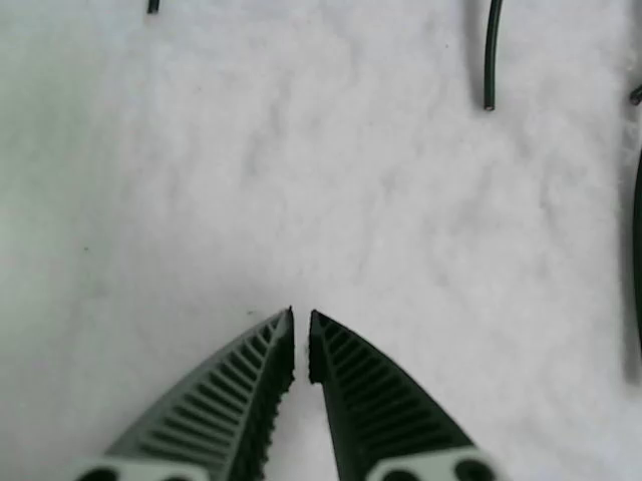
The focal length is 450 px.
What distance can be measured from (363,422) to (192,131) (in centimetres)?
10.3

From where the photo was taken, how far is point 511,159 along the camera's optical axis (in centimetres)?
13.9

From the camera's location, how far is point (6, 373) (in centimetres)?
13.6

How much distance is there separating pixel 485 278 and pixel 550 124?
52 millimetres

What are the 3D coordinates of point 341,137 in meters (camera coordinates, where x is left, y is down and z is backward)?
(-0.006, -0.033, -0.142)

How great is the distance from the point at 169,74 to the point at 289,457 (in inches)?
4.86

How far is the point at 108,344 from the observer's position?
136 mm

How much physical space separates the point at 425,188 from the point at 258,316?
0.064 metres

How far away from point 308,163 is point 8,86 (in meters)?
0.102

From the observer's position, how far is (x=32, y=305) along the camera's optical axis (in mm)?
138

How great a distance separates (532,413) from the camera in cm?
12.9

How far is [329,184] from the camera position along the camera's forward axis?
14.0 centimetres

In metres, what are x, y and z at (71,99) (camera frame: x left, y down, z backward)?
(0.081, -0.046, -0.147)

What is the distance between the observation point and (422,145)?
14.1 centimetres

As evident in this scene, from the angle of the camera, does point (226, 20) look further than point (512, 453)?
Yes

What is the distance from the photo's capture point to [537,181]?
5.43 inches

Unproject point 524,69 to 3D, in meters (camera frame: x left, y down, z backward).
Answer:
(-0.063, -0.054, -0.143)

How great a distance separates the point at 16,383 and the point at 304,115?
11.9 cm

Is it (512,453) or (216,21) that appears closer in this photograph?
(512,453)

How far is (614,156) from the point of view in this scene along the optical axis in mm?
138
